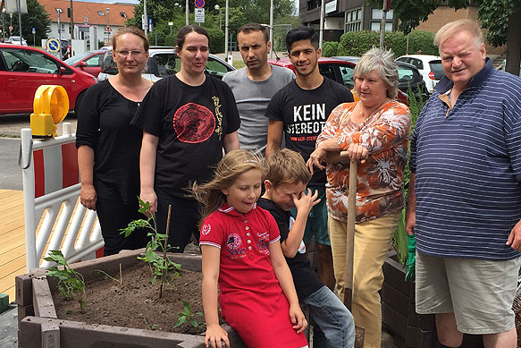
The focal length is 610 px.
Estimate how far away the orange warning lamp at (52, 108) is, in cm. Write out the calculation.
Endpoints: (55, 85), (43, 138)
Actual size ≈ 34.6 cm
Size in pixels = √((55 − 43)² + (138 − 85)²) = 54 px
Distance from the camera = focal length × actual size / size in pixels = 610 × 34.6 / 54 = 390.9 cm
